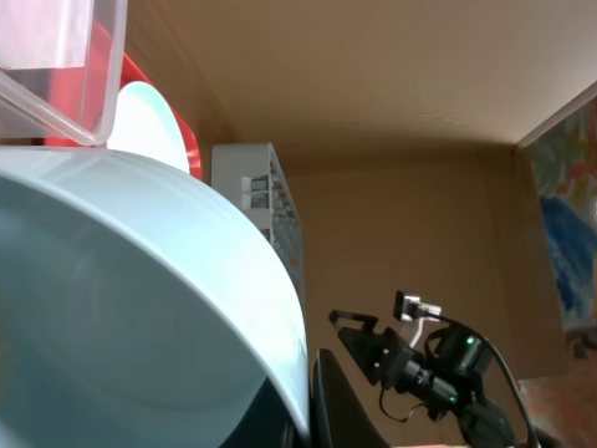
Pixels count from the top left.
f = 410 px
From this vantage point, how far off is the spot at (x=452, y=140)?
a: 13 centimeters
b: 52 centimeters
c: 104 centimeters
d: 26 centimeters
c
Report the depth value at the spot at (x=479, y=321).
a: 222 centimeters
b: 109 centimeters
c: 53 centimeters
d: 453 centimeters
b
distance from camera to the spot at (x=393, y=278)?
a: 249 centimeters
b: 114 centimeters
b
